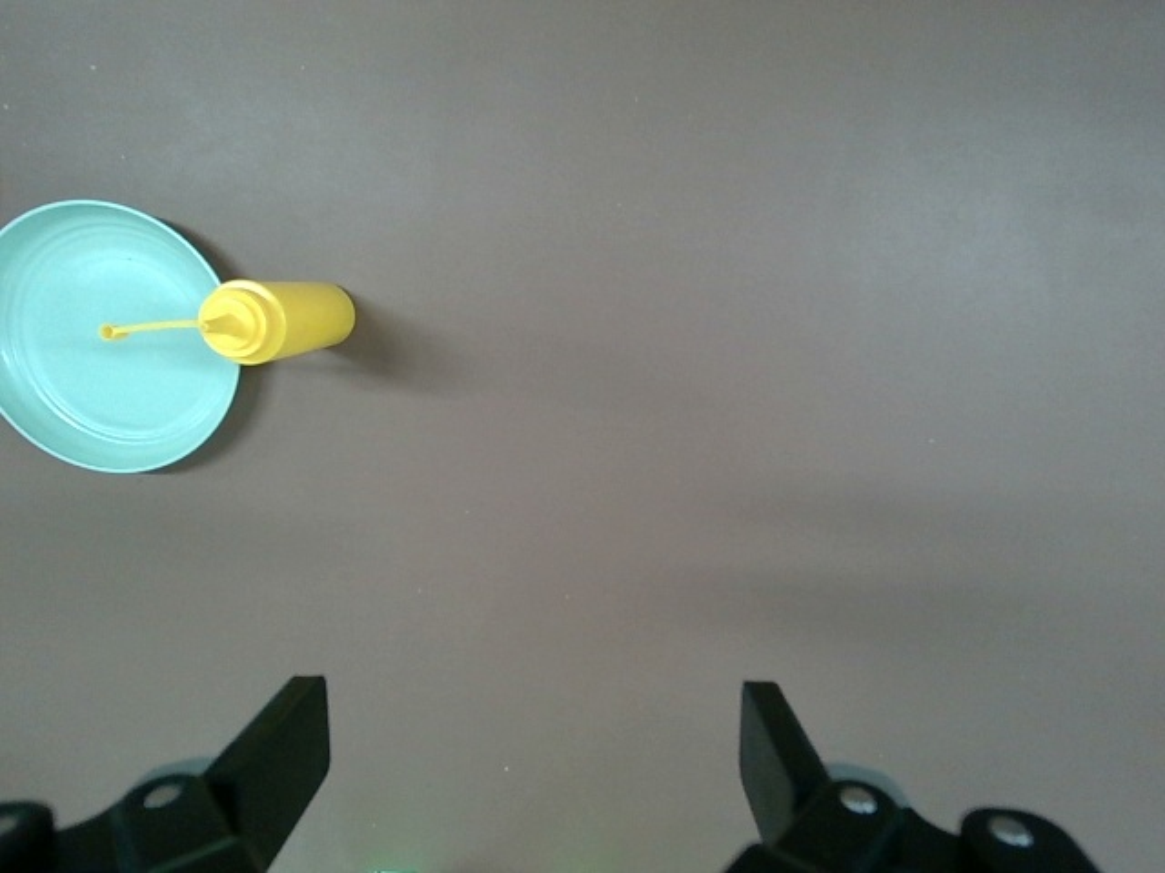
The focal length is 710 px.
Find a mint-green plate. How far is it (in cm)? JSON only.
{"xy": [131, 404], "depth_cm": 54.1}
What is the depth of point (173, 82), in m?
0.498
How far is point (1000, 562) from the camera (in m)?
0.568
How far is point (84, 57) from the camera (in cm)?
49.5
